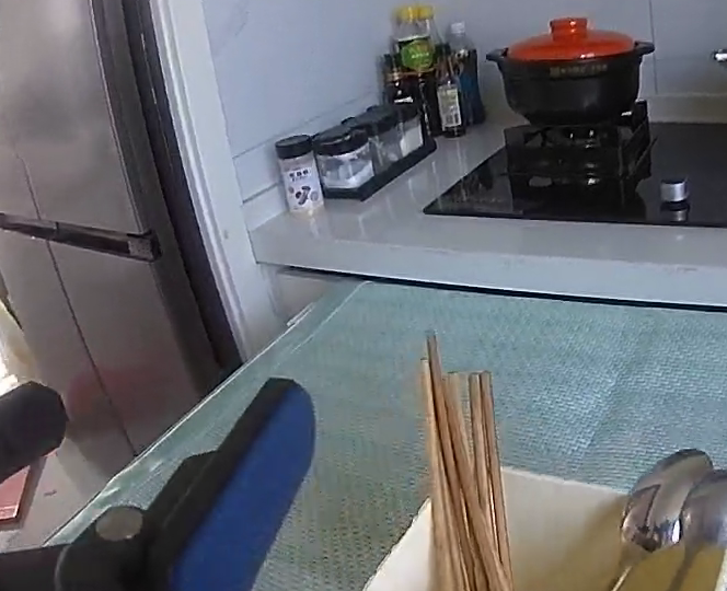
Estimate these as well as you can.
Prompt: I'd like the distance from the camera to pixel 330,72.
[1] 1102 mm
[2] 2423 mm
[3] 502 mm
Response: [1]

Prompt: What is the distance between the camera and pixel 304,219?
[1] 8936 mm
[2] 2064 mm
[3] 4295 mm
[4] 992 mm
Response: [4]

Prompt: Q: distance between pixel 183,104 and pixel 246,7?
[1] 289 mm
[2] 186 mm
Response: [2]

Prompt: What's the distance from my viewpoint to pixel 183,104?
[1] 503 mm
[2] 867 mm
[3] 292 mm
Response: [2]

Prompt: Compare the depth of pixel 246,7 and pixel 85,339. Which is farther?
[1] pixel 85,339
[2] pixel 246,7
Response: [1]

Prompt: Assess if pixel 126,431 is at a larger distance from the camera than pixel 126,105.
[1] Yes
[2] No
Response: [1]

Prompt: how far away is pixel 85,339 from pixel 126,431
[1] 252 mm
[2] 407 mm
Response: [1]

